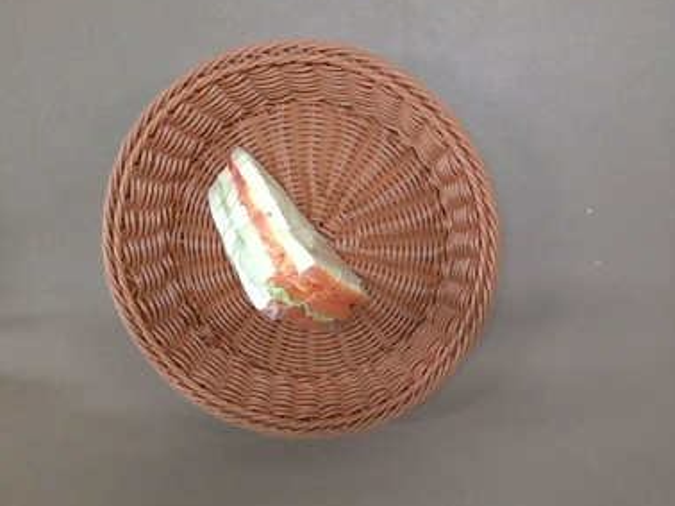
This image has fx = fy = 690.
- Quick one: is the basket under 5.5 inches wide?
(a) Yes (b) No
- (b)
